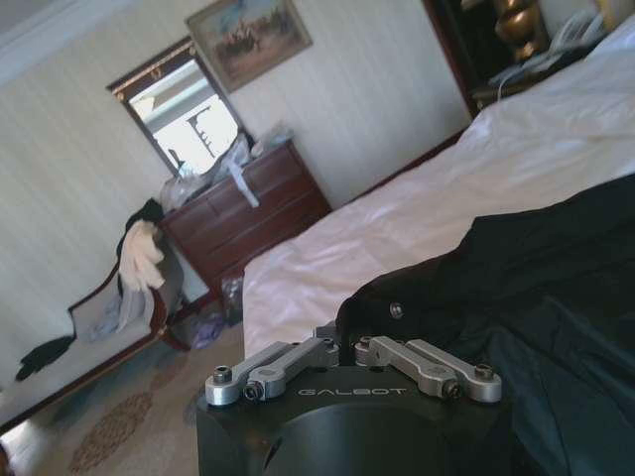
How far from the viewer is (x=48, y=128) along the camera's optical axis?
3040mm

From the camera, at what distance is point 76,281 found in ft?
11.055

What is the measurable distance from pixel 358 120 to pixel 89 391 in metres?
3.262

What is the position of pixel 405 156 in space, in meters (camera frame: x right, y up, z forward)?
(0.792, 0.801, 3.611)

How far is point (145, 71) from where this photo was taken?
299.5 cm

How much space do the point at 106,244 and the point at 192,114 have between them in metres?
1.336

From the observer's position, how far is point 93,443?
2.446 meters

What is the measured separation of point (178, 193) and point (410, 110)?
213.5 centimetres

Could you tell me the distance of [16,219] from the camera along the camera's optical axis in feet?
10.390

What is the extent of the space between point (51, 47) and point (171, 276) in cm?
193.8

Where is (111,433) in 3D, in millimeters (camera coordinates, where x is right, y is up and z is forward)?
(-1300, -1196, 2422)

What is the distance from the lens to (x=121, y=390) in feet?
9.595

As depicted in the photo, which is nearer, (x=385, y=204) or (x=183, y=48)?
(x=385, y=204)

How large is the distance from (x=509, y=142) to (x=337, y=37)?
7.990 ft

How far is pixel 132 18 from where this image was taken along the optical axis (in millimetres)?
2957

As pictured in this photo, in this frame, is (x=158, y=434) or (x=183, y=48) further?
(x=183, y=48)

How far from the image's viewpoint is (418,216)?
1151 mm

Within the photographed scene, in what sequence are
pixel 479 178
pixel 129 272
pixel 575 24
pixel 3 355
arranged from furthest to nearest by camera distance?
pixel 3 355 → pixel 129 272 → pixel 575 24 → pixel 479 178

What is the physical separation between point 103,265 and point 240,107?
1802 millimetres

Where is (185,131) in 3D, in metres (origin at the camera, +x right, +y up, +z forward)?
(-1.098, 0.911, 3.183)

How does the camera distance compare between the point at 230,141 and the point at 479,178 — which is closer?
the point at 479,178

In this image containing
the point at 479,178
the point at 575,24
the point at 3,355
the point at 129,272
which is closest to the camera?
the point at 479,178

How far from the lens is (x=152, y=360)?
3.100m
